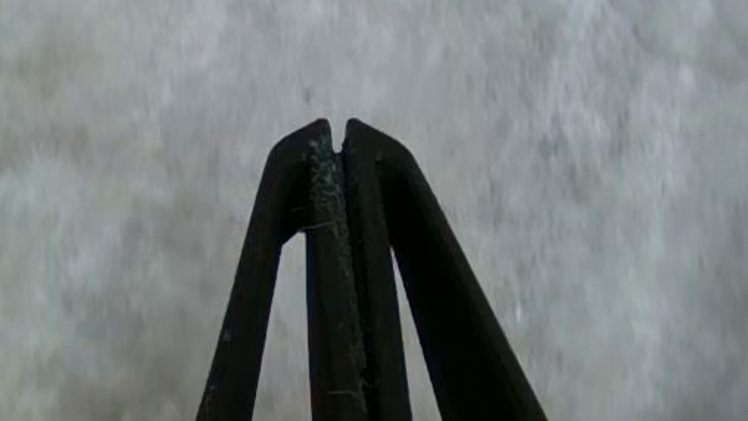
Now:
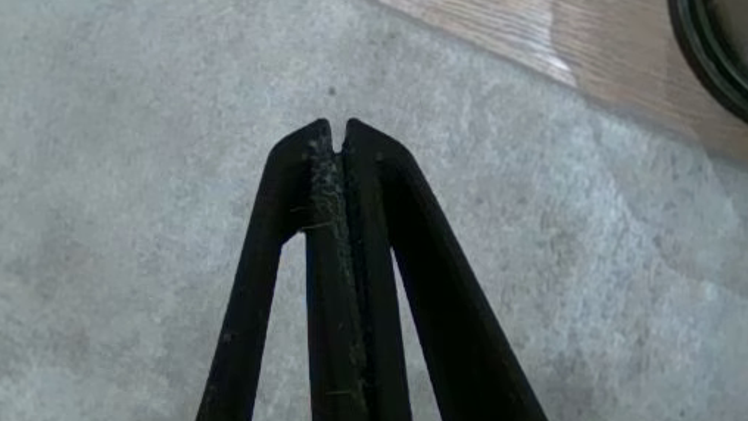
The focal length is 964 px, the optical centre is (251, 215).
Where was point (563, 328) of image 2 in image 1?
[546, 113]
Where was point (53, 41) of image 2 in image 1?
out of view
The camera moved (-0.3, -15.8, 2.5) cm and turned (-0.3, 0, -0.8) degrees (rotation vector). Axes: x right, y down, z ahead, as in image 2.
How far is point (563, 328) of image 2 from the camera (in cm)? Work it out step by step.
In image 1: (546, 113)
Lens distortion: small
With the camera's turn undone = (546, 113) rotated by (0.3, 0, 0.8) degrees = (548, 112)
Parallax in y = 112 − 328 = -216 px
Pixels from centre = 112 − 215 = -103 px
Depth = (focal length × move down − pixels from centre × move ahead) ÷ parallax = (964 × (-15.8) − (-103) × 2.5) ÷ (-216) = (-15231.2 − (-257.5)) ÷ (-216) = -14973.7 ÷ (-216) = 69.3 cm
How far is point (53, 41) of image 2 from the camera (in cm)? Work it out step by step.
In image 1: out of view, so can't triangulate
Estimated depth ≈ 73.8 cm
